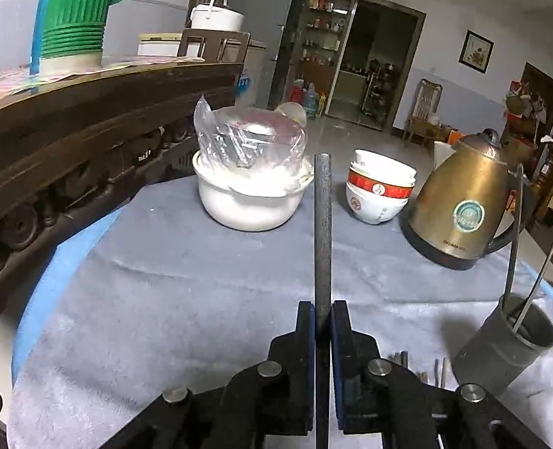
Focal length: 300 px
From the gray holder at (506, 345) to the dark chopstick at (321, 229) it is 23.4 centimeters.
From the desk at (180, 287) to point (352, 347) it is 27.2 centimeters.
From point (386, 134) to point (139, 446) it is 465.4 centimeters.
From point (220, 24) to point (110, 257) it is 159.5 centimeters.
